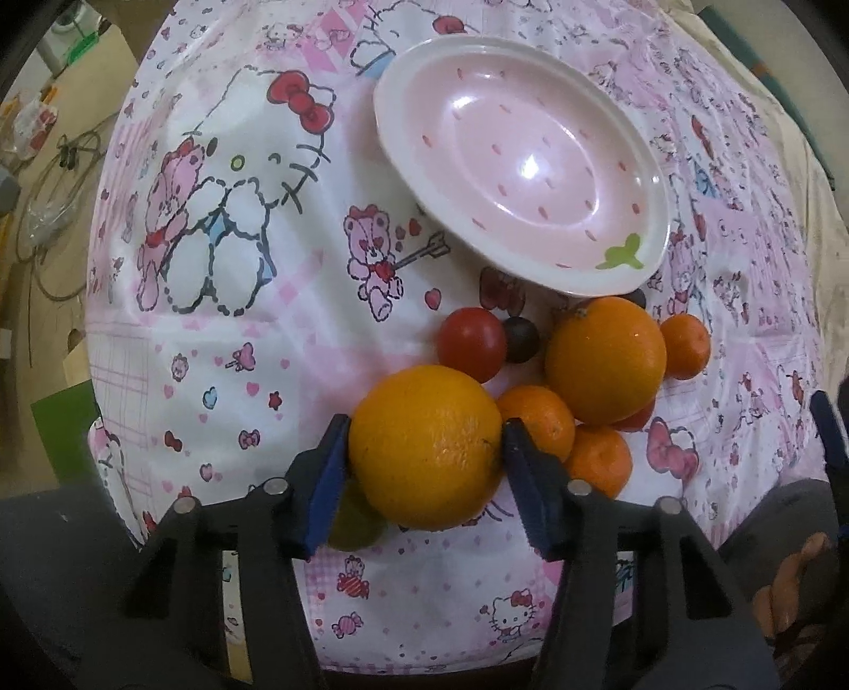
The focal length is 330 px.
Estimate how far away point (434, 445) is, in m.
0.095
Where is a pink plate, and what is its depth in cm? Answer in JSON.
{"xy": [505, 142], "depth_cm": 17.3}
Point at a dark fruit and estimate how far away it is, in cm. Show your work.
Position in the image: (523, 336)
Edge pixels: (519, 317), (524, 361)
Apparent size = √((524 - 519)² + (361 - 317)²) = 44 px
Real size ≈ 2.1 cm
Distance = focal length × real size / apparent size = 330 × 2.1 / 44 = 15.8 cm
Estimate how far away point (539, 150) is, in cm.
17.8
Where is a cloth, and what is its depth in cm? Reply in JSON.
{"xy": [237, 324], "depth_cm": 11.4}
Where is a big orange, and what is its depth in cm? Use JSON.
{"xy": [605, 355], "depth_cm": 12.4}
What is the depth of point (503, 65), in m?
0.167
